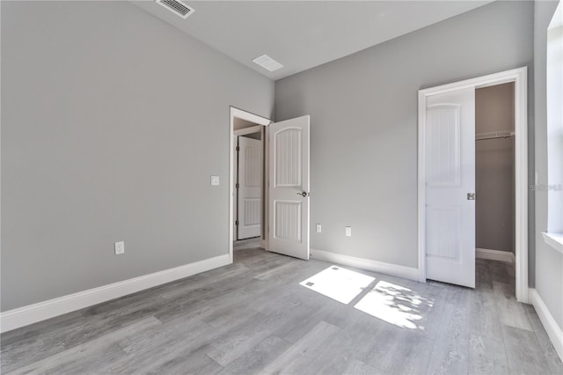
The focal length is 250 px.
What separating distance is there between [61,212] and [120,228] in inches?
18.9

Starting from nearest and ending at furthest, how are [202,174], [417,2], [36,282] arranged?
[36,282]
[417,2]
[202,174]

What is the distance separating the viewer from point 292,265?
133 inches

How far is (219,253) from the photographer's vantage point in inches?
131

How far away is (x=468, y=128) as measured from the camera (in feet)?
8.43

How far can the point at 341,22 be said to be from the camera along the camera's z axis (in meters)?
2.69

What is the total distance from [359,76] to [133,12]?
8.65ft

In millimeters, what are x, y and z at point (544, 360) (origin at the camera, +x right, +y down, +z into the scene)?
(1580, 1036, 1496)

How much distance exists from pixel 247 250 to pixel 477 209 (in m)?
3.66

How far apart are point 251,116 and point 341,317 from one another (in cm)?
292

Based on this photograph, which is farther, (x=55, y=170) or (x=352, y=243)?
(x=352, y=243)

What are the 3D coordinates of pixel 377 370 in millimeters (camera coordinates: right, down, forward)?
(549, 1039, 1421)

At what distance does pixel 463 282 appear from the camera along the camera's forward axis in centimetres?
261

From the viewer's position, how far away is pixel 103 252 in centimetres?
229

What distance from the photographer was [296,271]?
123 inches

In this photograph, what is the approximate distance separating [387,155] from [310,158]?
1.10 metres

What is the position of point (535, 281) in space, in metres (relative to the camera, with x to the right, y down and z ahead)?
(2.23, 0.82, 2.19)

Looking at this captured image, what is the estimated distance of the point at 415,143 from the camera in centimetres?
283

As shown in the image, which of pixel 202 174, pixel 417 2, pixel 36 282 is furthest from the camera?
pixel 202 174

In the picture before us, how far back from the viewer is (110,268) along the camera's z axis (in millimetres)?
2334

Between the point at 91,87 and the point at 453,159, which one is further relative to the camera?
the point at 453,159

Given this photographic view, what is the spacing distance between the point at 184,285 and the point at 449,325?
7.97ft

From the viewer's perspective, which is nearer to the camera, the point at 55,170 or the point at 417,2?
the point at 55,170
